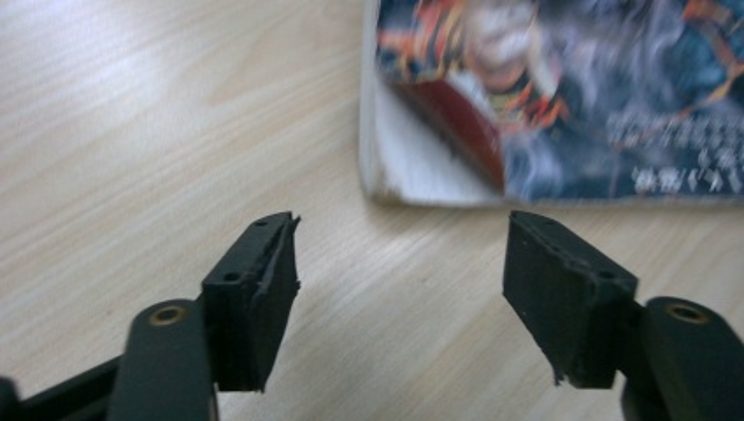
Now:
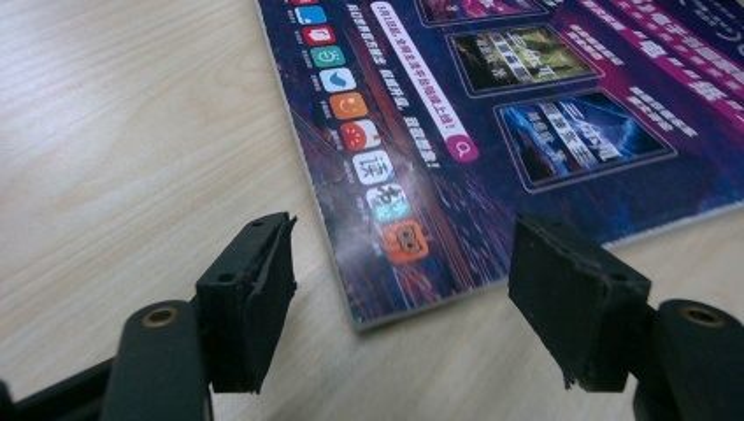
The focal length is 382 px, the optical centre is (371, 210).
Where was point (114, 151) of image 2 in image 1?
[248, 64]
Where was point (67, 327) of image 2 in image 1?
[223, 184]
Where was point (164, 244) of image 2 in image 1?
[289, 135]
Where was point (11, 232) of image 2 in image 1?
[178, 117]
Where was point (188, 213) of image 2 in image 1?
[307, 114]
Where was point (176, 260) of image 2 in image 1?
[299, 147]
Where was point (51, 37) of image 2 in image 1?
out of view
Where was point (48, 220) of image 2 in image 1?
[203, 111]
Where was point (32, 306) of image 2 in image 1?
[198, 168]
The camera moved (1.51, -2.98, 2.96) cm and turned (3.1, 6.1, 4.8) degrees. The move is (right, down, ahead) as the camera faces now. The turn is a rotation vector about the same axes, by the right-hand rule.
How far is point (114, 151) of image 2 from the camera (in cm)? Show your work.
Same point in image 1: (248, 64)
Lens distortion: small
Corrected for the turn = (248, 64) rotated by (-3.1, -6.1, -4.8) degrees = (193, 94)
Shift in x = 193 − 114 = 79 px
Pixels from centre = 193 − 371 = -178 px
Depth = (focal length × move right − pixels from centre × move ahead) ÷ shift = (382 × 1.51 − (-178) × 2.96) ÷ 79 = (576.82 − (-526.88)) ÷ 79 = 1103.7 ÷ 79 = 14.0 cm
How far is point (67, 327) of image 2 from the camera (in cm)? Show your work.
Same point in image 1: (223, 184)
Lens distortion: small
Corrected for the turn = (223, 184) rotated by (-3.1, -6.1, -4.8) degrees = (173, 219)
Shift in y = 219 − 327 = -108 px
Pixels from centre = 219 − 210 = 9 px
Depth = (focal length × move down − pixels from centre × move ahead) ÷ shift = (382 × (-2.98) − 9 × 2.96) ÷ (-108) = (-1138.36 − 26.64) ÷ (-108) = -1165 ÷ (-108) = 10.8 cm
